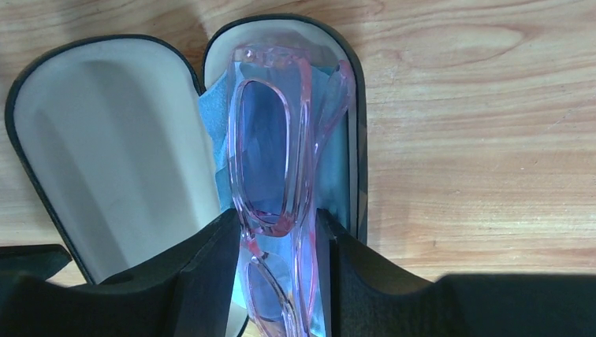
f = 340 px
From the lens, the surface at (441, 99) is about 136 millimetres away.
By my estimate, the surface at (266, 138) is 129 millimetres from the camera.
The surface at (464, 225) appears at a camera distance of 165 millimetres.
A string stretched from the surface at (42, 64) to the surface at (388, 46) would measure 135 millimetres.
The direct distance between the surface at (159, 79) and the surface at (266, 138) works out to 50 millimetres.
